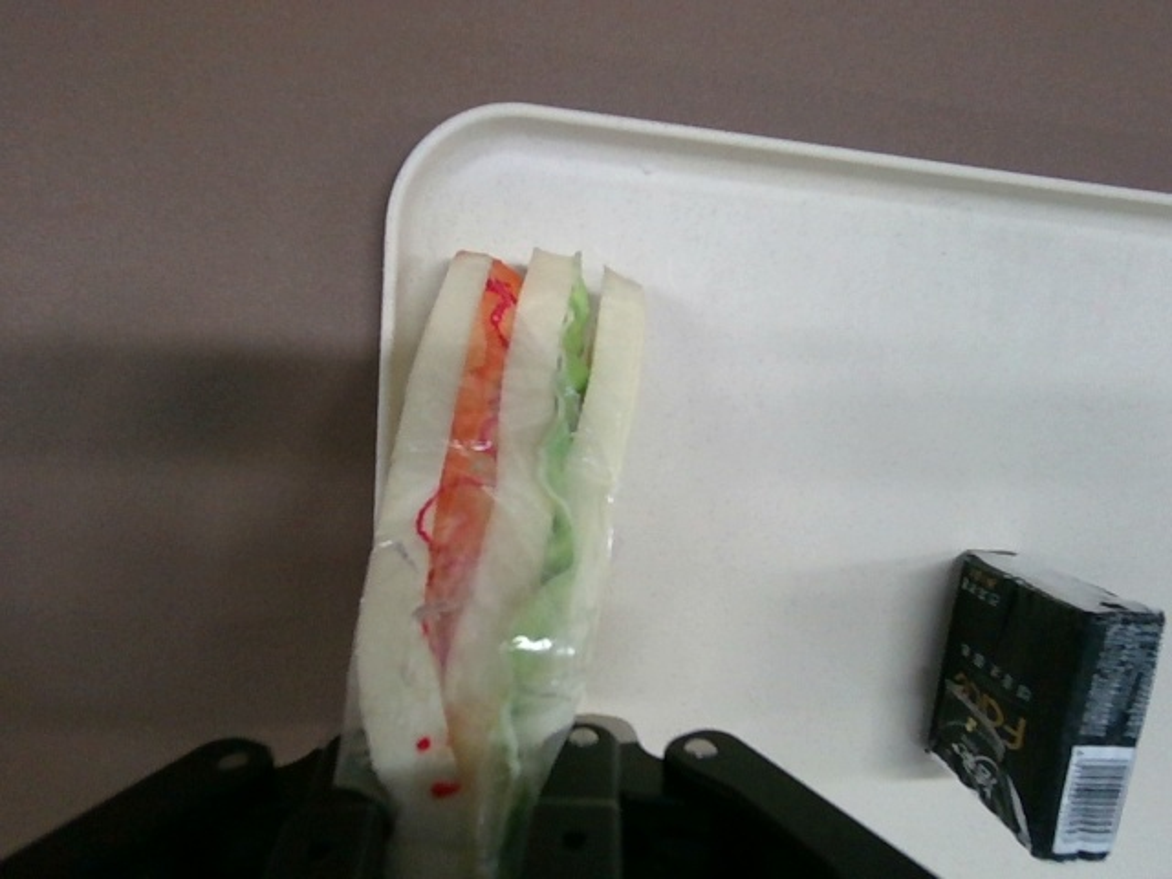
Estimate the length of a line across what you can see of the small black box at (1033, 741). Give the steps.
Physical size ≈ 7.5 cm
Edge pixels: (1015, 835), (1065, 576)
Size in pixels = √((1065 − 1015)² + (835 − 576)²) = 264 px
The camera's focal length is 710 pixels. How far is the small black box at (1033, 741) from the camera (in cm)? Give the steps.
Distance from the camera = focal length × physical size ÷ size in pixels = 710 × 7.5 ÷ 264 = 20.2 cm
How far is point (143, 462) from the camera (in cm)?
19.5
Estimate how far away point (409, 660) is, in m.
0.114
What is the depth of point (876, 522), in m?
0.228
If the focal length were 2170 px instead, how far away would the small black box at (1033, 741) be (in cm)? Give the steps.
Distance from the camera = focal length × physical size ÷ size in pixels = 2170 × 7.5 ÷ 264 = 61.6 cm
